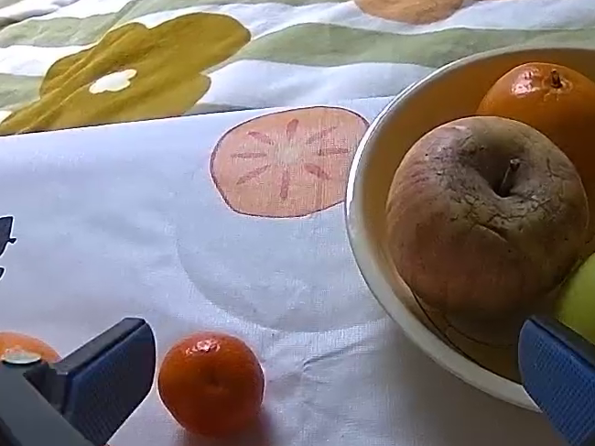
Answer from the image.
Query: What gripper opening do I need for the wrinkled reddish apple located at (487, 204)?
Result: 0.070 meters
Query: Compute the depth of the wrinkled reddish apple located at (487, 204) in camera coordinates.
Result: 0.212 meters
